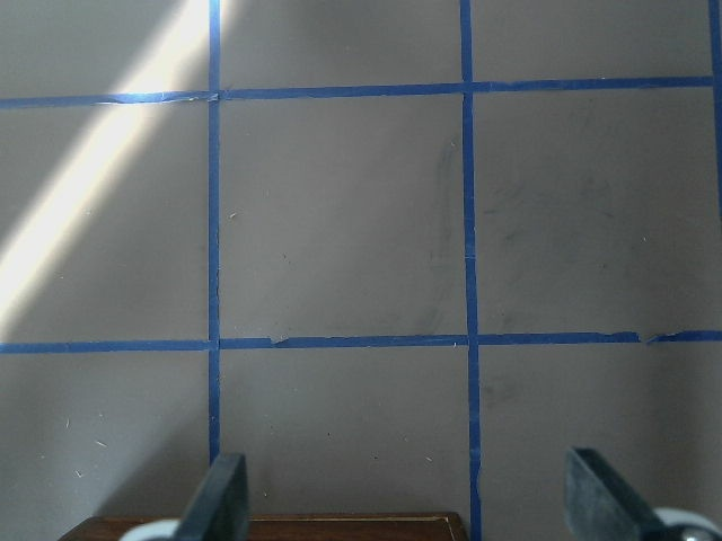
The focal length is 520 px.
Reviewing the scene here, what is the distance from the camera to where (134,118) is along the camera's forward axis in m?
0.497

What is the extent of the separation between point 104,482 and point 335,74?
1.443 ft

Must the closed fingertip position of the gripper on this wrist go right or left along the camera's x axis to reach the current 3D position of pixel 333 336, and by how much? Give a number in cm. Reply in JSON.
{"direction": "left", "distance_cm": 3.9}

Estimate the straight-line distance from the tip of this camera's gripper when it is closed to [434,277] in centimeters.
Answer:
33.2

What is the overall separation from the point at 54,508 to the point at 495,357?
436mm

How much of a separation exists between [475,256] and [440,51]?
194 mm

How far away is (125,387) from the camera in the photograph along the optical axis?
49.1 centimetres

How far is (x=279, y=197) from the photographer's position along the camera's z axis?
0.490 m

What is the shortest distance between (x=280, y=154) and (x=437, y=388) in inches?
10.28

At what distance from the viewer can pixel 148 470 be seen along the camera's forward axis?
488 mm

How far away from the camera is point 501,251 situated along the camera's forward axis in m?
0.482

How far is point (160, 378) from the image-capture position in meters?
0.490

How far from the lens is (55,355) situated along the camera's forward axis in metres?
0.494

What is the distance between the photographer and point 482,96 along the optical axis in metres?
0.486

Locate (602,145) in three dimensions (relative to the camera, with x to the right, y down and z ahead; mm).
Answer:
(221, -117, 481)

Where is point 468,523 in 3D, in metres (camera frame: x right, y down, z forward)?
(0.096, 0.228, 0.475)

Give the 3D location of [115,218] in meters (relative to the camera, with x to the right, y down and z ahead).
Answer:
(-0.234, -0.052, 0.495)

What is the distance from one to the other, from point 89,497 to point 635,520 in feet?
1.696

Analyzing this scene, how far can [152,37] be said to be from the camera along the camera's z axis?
1.636 feet

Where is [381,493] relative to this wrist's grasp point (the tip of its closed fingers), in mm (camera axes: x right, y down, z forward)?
(5, 144, 319)

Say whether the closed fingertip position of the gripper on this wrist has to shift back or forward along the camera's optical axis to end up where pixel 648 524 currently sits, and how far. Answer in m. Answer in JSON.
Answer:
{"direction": "back", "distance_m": 0.051}

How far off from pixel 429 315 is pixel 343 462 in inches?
6.18
